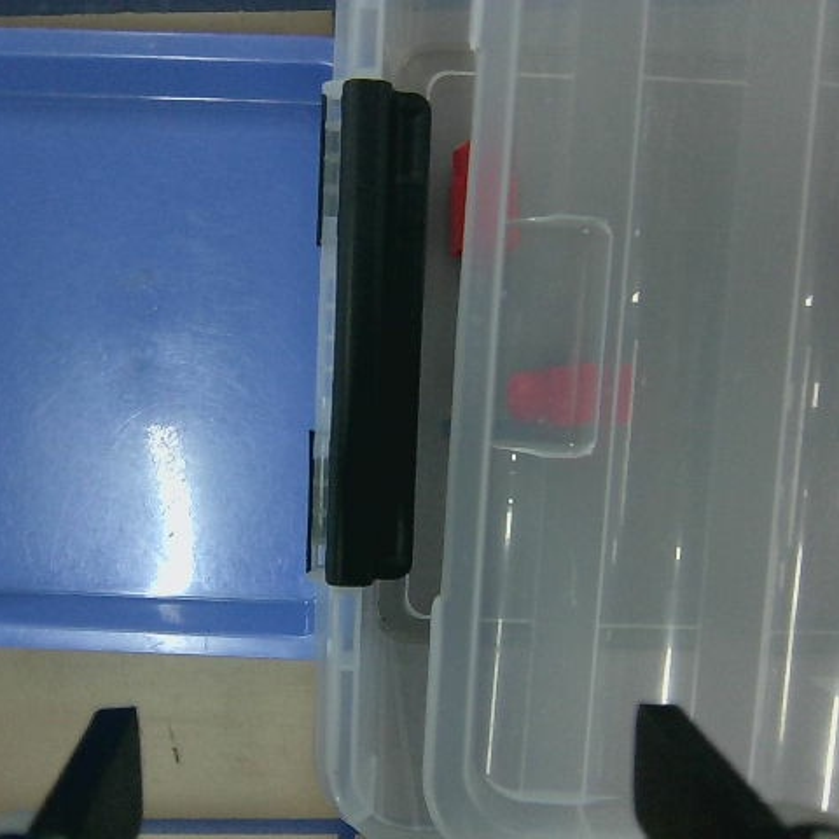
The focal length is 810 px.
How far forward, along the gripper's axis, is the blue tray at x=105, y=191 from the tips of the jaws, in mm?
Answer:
It's 308mm.
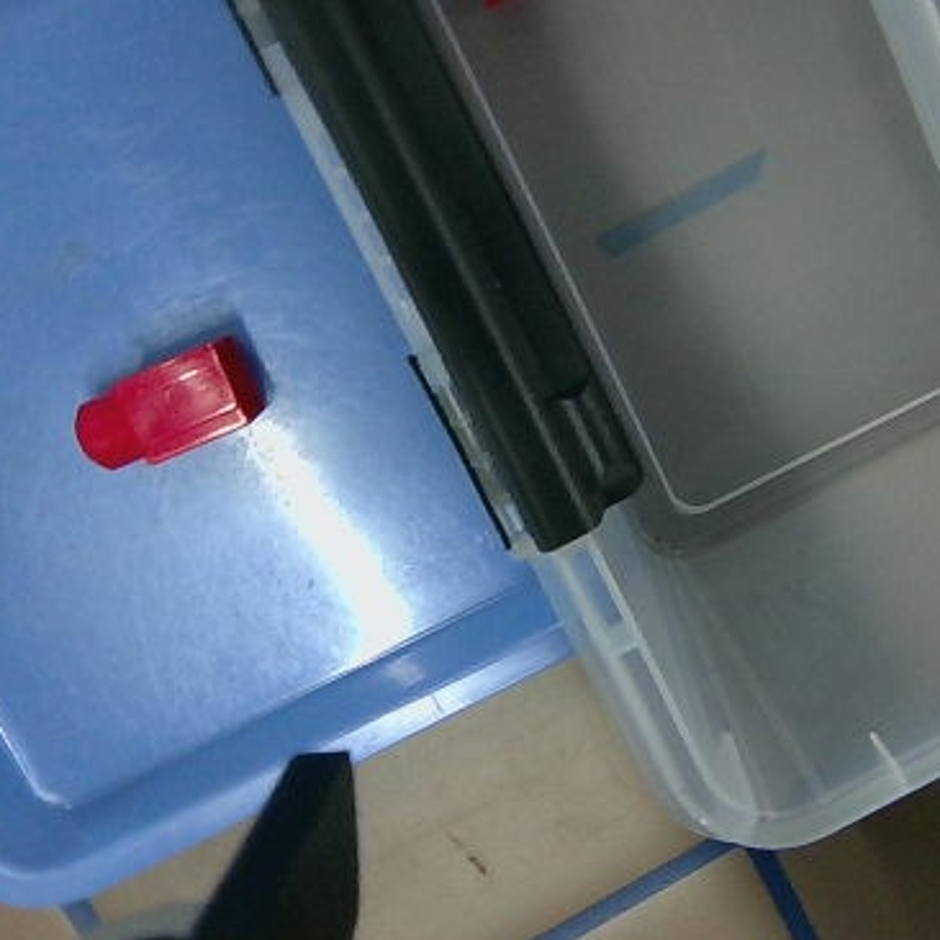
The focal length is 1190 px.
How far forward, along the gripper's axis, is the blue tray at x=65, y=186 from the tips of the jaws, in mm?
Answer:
It's 267mm.
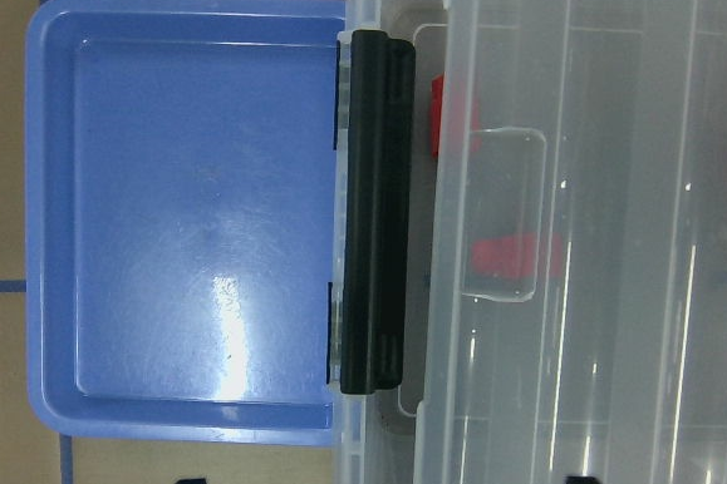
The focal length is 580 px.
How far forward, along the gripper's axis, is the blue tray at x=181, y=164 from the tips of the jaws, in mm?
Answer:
It's 307mm.
